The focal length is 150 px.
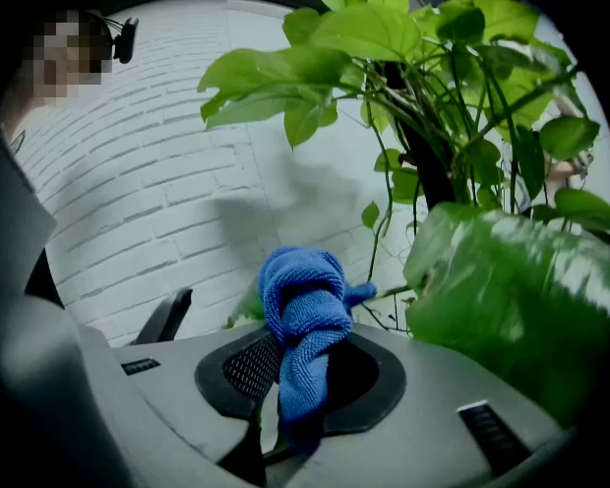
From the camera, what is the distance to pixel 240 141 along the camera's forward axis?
0.362 meters

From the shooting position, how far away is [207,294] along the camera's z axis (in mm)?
331

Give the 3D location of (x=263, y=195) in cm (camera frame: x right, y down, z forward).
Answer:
(-11.6, -13.6, 39.5)

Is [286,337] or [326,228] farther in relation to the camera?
[326,228]

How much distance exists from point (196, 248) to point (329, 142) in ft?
1.832

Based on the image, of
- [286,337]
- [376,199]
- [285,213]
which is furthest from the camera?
[376,199]

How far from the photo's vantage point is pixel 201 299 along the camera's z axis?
1.061 ft

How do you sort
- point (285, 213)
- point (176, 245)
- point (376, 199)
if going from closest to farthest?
point (176, 245) < point (285, 213) < point (376, 199)

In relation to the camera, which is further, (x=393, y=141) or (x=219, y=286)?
(x=393, y=141)

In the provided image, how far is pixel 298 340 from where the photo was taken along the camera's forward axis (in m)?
0.073

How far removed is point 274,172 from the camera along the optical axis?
407 mm

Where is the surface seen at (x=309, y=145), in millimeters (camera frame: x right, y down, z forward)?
(16, -339, 456)

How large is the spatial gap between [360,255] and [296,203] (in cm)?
31.6

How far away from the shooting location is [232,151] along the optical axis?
35.4 cm

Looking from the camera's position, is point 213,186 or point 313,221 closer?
point 213,186

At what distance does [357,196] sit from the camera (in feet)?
1.785

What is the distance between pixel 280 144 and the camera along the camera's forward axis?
1.359 ft

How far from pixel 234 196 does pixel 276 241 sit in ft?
0.552

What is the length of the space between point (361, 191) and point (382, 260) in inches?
12.33

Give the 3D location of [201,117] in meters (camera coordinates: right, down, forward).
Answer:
(-0.307, -0.375, 0.305)

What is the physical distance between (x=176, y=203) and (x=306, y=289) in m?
0.408

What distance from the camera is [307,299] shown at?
0.259ft

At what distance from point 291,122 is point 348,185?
1.041ft
